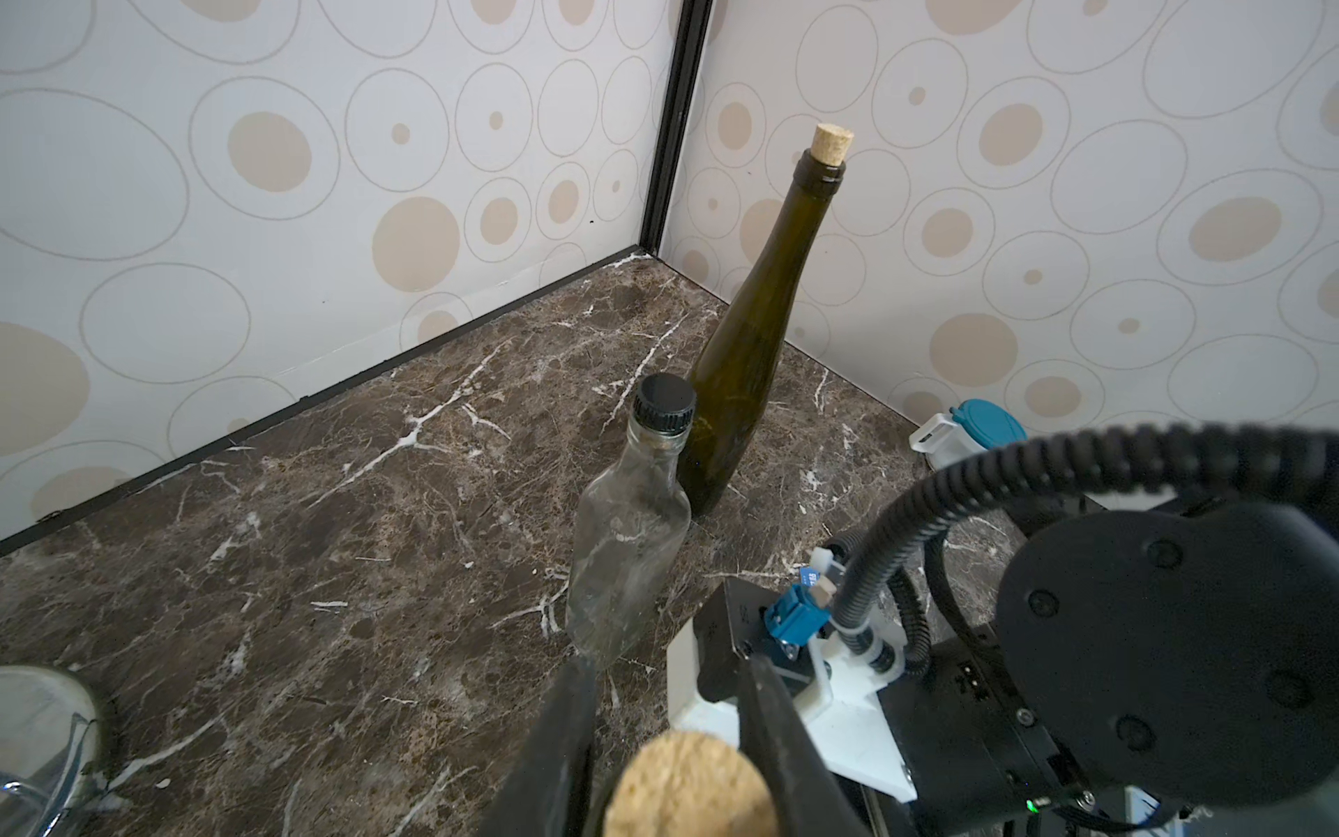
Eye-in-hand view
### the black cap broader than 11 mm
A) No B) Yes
B) Yes

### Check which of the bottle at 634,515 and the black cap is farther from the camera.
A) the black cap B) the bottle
B) the bottle

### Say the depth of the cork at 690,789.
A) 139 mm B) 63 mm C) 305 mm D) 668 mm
B) 63 mm

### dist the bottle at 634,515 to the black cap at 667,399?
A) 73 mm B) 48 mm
A) 73 mm

